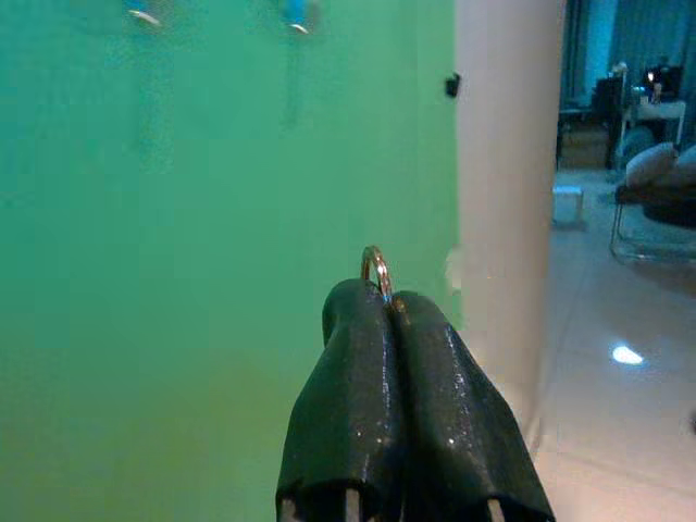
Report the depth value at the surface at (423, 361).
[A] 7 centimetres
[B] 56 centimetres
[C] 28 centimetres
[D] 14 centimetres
A
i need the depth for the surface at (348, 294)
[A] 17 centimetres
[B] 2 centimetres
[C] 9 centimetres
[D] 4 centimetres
C
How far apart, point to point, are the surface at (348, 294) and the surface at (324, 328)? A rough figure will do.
1 centimetre
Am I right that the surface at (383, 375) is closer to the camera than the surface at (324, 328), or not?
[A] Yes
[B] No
A
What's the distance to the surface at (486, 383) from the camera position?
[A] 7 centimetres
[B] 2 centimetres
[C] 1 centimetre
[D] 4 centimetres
A
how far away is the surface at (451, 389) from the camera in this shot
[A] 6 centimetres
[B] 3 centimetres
A
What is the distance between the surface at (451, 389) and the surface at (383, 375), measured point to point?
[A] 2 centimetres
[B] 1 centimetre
B
